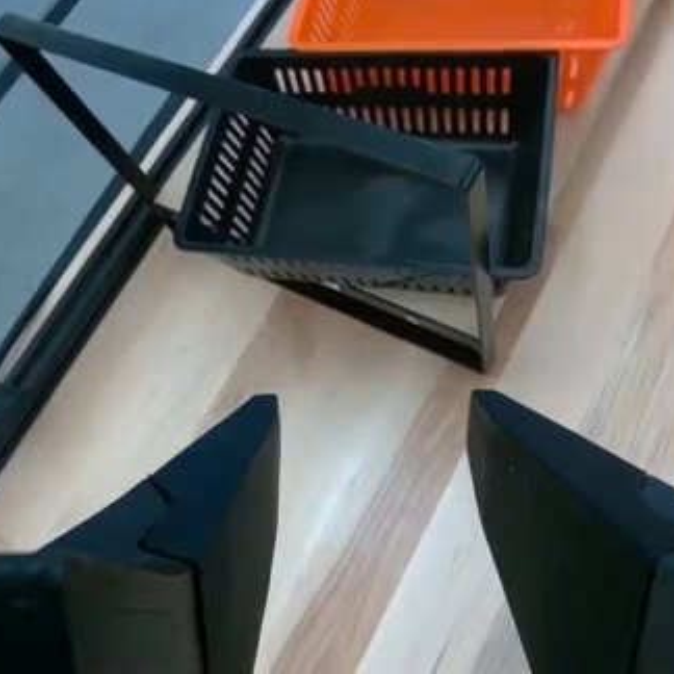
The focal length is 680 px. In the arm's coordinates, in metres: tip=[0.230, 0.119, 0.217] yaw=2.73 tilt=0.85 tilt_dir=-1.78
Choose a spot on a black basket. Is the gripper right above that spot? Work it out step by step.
Black basket: at (288, 196)
Going straight down, the gripper lands at: (446, 572)
Error right in the picture ≈ -0.064 m
Error up in the picture ≈ 0.185 m
Picture right, in the arm's axes = (cos(yaw), sin(yaw)) = (cos(2.73), sin(2.73)) = (-0.916, 0.400)
Picture up, in the arm's axes = (-sin(yaw), cos(yaw)) = (-0.400, -0.916)
Move = error right · picture right + error up · picture up = -0.064 · (-0.916, 0.400) + 0.185 · (-0.400, -0.916) = (-0.015, -0.195) m
Goal = tip + move = (0.230, 0.119) + (-0.015, -0.195) = (0.215, -0.076) m
Distance to move = √((-0.015)² + (-0.195)²) = 0.196 m
Lined up (within 0.02 m)? 0.196 ≥ 0.02, so no
